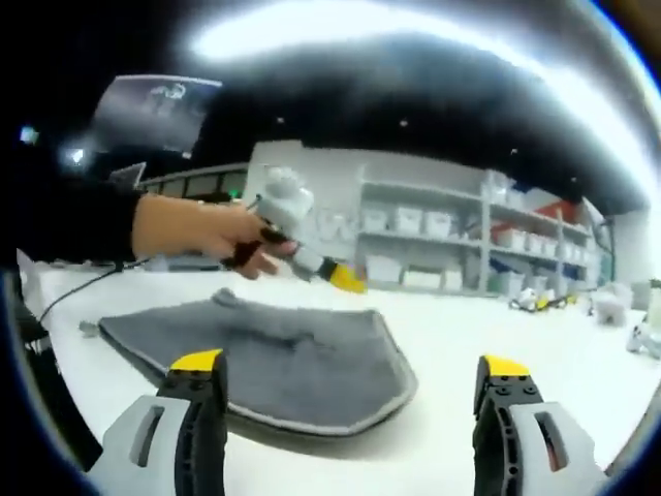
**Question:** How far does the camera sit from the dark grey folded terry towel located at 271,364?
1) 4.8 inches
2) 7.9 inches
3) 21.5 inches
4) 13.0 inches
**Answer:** 2) 7.9 inches

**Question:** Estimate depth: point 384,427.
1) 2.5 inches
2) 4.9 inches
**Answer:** 2) 4.9 inches

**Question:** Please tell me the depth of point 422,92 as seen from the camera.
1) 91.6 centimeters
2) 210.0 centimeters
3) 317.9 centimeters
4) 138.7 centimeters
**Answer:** 2) 210.0 centimeters

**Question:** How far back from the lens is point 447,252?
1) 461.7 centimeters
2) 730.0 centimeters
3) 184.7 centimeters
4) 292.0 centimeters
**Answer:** 4) 292.0 centimeters

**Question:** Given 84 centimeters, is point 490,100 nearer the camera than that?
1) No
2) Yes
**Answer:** 1) No

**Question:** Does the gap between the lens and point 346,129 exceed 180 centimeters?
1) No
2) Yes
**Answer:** 2) Yes

